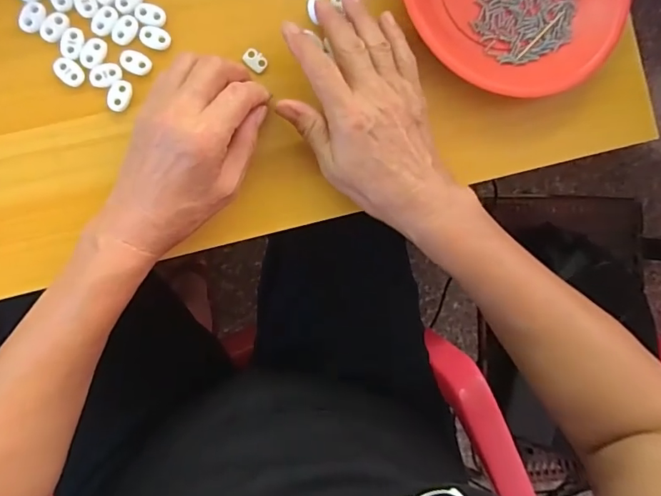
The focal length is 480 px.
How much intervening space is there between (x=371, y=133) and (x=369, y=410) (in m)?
0.253

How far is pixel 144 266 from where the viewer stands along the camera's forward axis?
1.006 ft

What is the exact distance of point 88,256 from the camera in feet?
0.970

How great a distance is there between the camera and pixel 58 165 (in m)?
0.319

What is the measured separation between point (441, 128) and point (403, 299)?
0.180 meters

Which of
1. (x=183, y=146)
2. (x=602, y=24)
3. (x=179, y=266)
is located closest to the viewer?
(x=183, y=146)

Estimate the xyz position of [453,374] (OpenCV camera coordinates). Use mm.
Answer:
(114, 116, 497)

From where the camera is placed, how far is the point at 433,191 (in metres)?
0.328

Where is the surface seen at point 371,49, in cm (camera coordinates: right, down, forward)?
(2.9, -14.3, 33.0)

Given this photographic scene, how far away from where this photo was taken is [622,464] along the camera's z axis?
1.077 ft

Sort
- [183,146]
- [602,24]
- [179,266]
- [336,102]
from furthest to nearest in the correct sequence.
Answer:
[179,266], [602,24], [336,102], [183,146]

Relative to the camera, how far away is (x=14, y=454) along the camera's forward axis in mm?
284

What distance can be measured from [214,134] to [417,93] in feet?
0.495

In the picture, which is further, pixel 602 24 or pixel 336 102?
pixel 602 24

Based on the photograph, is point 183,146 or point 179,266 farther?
point 179,266

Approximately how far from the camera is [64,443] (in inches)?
12.66

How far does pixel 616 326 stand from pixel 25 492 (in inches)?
15.39

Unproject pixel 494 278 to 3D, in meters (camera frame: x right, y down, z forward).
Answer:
(0.105, 0.017, 0.334)

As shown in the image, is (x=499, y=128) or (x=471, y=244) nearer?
(x=471, y=244)

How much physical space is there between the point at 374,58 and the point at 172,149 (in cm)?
15.6

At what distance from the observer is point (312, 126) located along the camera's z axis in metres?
0.330

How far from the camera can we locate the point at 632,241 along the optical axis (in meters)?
0.673

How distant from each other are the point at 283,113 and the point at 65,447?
26.8cm
